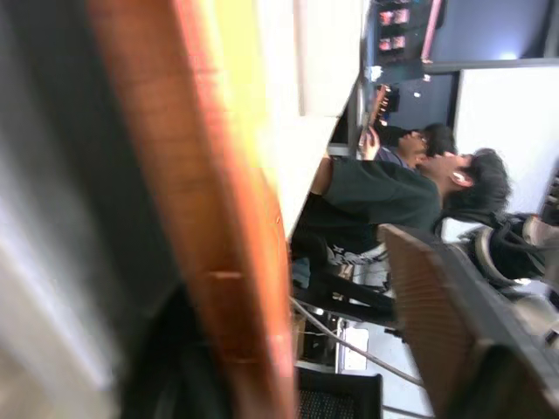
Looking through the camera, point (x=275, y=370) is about 6.0 cm away.
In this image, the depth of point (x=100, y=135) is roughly 6.7 cm.
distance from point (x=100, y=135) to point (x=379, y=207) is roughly 84.3 cm
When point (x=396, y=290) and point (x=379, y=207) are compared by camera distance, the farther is point (x=379, y=207).
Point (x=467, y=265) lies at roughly 6.8 cm from the camera.
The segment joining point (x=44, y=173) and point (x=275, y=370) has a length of 5.3 cm.
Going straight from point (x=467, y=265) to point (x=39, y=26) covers 8.9 cm.
